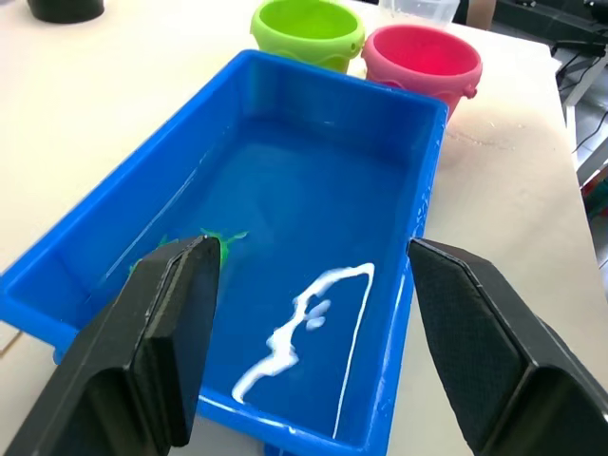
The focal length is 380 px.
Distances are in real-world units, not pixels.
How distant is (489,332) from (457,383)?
0.016 meters

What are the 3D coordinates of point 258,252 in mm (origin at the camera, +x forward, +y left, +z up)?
(262, 30, -16)

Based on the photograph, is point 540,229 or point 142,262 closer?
point 142,262

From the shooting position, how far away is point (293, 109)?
1.135ft

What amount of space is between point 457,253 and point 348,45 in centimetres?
31.5

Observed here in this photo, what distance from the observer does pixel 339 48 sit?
0.339 metres

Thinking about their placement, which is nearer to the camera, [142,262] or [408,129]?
[142,262]

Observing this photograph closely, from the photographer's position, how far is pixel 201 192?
0.294 meters

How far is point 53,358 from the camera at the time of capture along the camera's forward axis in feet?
0.636

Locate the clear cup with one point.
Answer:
[418, 10]

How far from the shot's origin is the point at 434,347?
0.273ft

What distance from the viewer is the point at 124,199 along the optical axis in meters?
0.220

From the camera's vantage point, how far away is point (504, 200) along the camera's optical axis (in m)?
0.350

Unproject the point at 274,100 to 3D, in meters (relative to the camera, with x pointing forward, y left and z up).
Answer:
(0.344, 0.026, 0.118)

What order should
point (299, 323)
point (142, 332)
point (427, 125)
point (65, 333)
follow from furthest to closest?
point (427, 125) → point (299, 323) → point (65, 333) → point (142, 332)

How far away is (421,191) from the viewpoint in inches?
9.15

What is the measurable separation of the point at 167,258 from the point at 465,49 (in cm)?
38.8

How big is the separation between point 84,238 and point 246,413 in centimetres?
12.9
